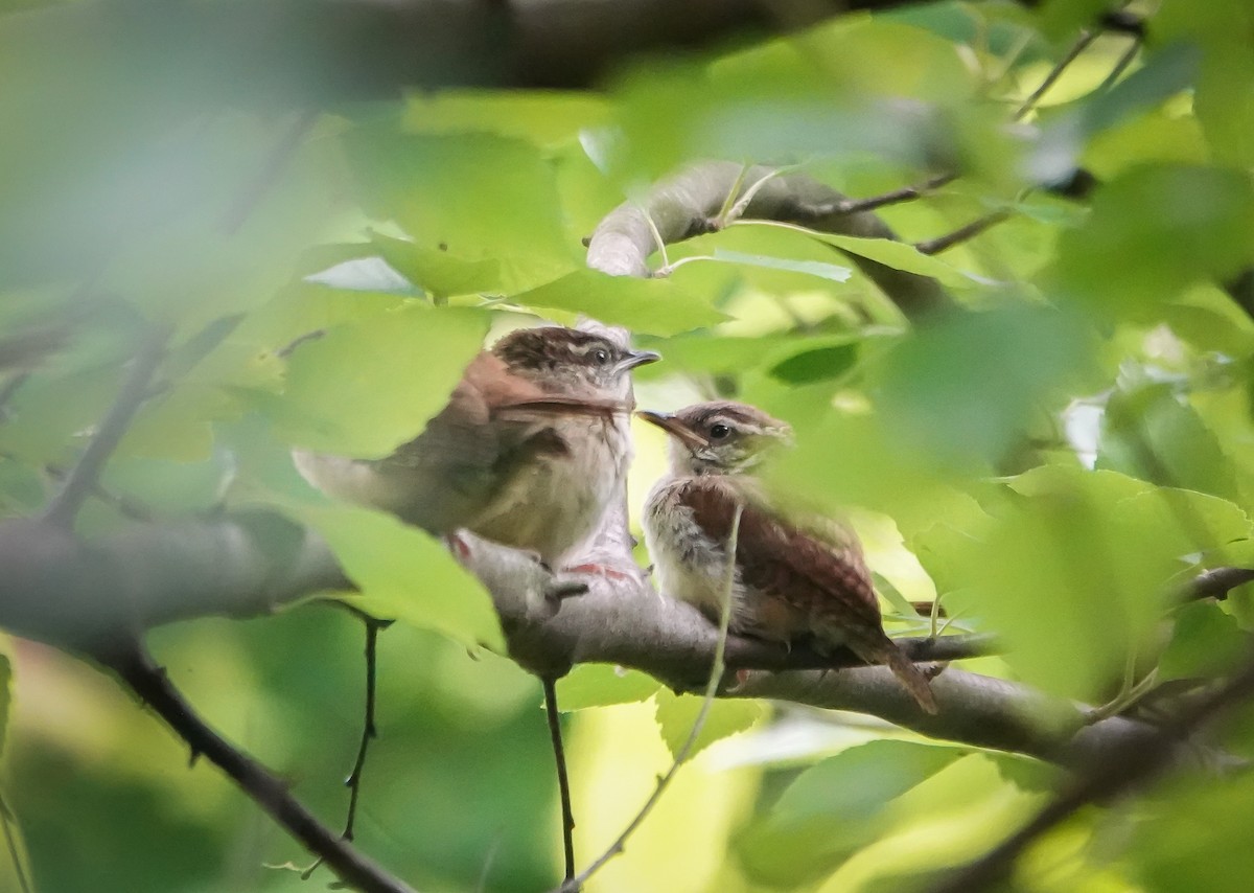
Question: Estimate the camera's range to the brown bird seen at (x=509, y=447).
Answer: 451 millimetres from the camera.

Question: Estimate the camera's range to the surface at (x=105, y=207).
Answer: 242 millimetres from the camera.

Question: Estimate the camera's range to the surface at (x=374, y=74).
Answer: 246 millimetres from the camera.

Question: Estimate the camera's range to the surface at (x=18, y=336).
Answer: 277 millimetres from the camera.

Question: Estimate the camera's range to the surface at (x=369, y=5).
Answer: 243 millimetres from the camera.

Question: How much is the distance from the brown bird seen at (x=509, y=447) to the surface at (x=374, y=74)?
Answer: Approximately 211 millimetres.

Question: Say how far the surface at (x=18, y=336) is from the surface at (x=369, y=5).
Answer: It's about 76 millimetres.

